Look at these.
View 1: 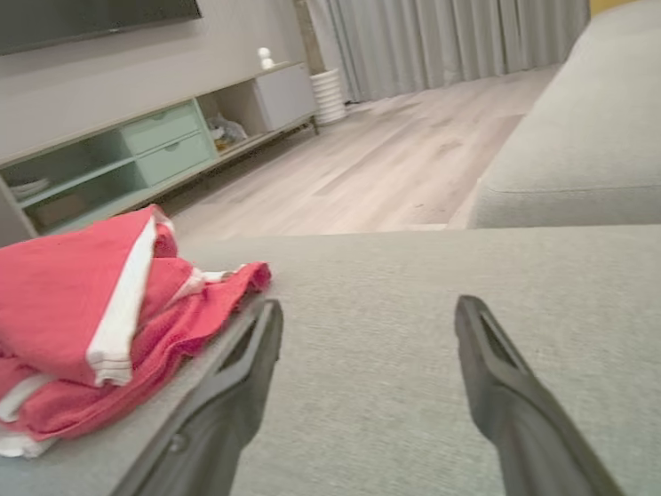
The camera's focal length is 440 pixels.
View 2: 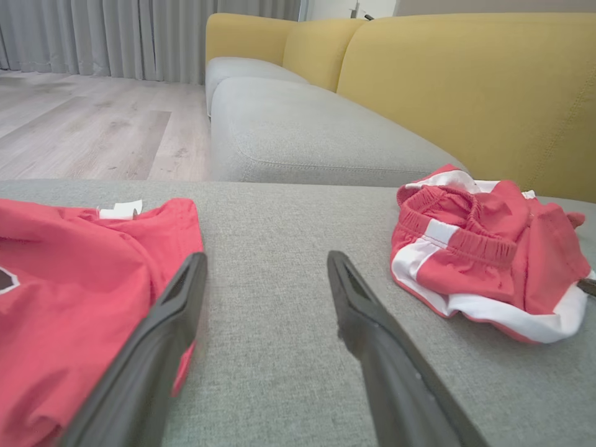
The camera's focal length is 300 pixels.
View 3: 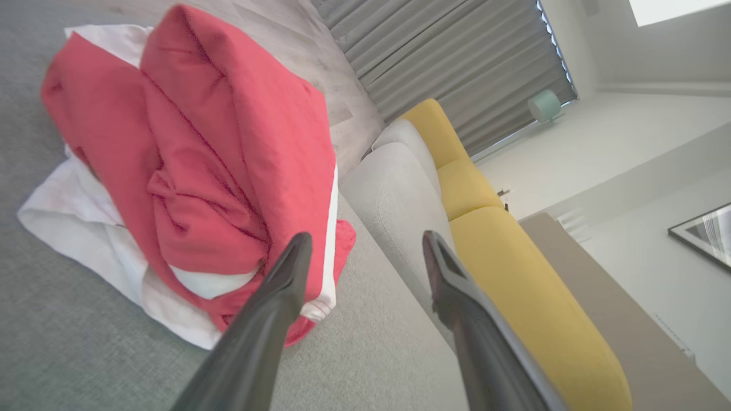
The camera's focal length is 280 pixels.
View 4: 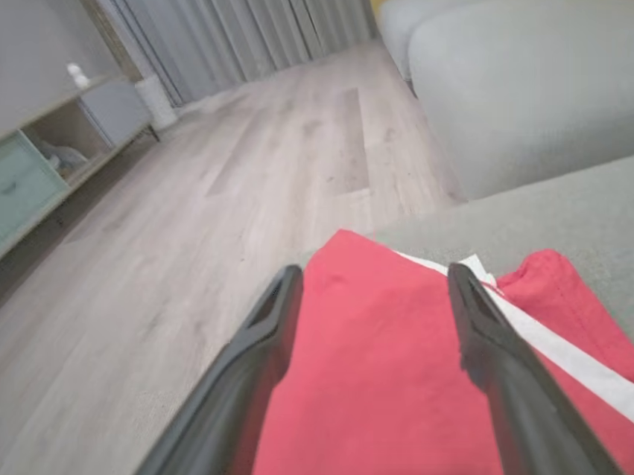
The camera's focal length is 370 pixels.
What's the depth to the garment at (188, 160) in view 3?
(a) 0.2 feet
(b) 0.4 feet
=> b
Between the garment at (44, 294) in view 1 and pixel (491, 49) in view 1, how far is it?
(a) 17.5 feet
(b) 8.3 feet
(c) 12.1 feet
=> c
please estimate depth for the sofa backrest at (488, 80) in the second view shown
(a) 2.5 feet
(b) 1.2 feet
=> a
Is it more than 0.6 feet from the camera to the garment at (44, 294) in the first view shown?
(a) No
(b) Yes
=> b
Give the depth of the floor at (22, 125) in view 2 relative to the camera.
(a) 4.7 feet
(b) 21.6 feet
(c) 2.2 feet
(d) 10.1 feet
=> a
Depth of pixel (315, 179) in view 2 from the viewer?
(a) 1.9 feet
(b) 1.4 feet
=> a
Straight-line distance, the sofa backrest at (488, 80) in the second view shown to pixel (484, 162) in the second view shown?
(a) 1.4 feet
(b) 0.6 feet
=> b
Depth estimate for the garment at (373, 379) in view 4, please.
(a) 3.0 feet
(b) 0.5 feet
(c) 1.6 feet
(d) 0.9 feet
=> b
